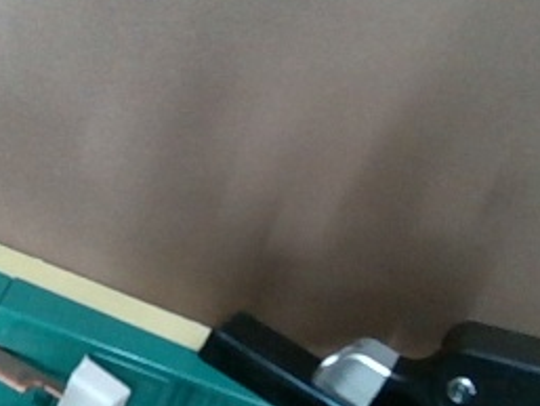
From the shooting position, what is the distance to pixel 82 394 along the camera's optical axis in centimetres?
15.1

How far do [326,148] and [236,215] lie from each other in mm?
25

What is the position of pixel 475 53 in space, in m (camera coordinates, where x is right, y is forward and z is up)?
(0.043, 0.184, 0.032)

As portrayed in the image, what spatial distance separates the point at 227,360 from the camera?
177 mm

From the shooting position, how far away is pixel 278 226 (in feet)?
0.63

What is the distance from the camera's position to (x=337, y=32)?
18.0cm

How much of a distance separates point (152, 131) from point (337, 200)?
0.148ft

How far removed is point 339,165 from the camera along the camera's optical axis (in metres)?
0.19

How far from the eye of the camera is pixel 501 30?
7.20 inches

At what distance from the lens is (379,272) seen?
196 millimetres

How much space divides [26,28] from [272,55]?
5.4 centimetres

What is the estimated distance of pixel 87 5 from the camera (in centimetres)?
17.4

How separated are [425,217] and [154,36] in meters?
0.07

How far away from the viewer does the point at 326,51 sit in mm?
181

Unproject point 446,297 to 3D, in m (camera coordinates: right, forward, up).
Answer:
(0.041, 0.199, -0.023)

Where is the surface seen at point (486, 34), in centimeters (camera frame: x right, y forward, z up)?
(4.5, 18.3, 3.6)

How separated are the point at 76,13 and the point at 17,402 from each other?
84mm
